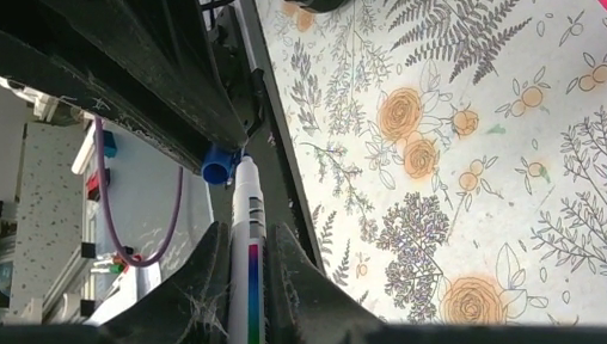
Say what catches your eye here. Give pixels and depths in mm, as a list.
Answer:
- white marker (249, 281): 115 mm

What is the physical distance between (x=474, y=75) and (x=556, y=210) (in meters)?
0.102

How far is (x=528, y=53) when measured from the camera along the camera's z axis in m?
0.316

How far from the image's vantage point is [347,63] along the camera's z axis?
1.457 ft

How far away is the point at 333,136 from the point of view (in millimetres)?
438

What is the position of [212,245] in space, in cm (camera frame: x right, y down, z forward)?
(-2.2, 1.7, 12.0)

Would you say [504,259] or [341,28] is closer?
[504,259]

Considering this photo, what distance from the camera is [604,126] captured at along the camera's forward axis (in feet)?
0.907

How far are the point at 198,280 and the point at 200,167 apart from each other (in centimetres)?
10.3

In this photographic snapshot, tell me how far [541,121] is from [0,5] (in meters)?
0.273

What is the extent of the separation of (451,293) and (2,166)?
95.17 inches

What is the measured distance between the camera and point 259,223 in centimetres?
14.9

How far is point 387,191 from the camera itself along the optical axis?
0.380 metres

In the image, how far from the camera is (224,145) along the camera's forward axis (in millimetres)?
192

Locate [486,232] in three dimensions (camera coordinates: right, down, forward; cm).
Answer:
(10.6, 3.5, 31.5)

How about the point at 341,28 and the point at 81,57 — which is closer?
the point at 81,57

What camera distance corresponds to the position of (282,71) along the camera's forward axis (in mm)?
519

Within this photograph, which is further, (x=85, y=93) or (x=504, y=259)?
(x=504, y=259)
